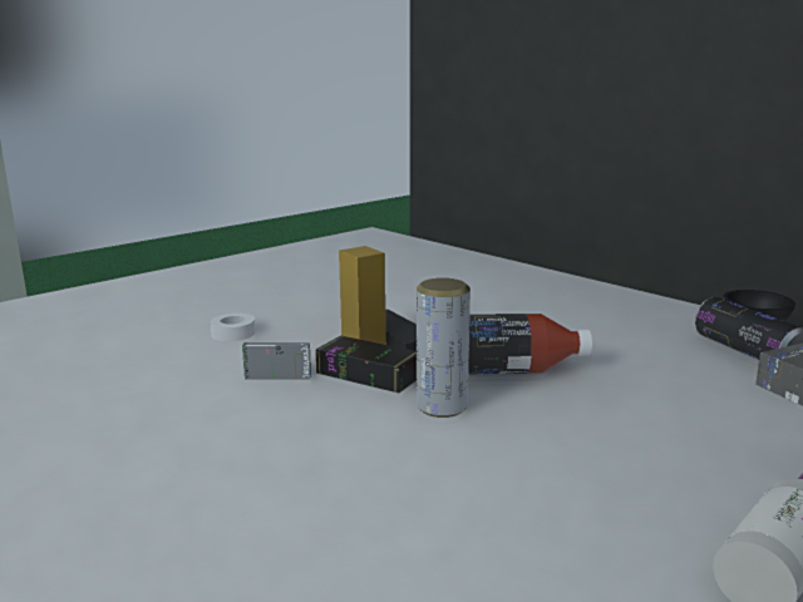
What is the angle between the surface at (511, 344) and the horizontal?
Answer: Roughly 70°
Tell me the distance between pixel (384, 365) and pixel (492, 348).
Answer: Roughly 120mm
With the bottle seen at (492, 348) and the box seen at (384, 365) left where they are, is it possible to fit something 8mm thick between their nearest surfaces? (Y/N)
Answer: Y
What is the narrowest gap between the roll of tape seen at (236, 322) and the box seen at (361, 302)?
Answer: Roughly 123mm
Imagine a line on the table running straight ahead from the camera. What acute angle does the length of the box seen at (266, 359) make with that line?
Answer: Roughly 89°
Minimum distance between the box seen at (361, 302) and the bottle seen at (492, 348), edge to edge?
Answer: Roughly 68mm
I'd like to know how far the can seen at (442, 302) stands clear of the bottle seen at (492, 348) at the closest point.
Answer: Roughly 31mm
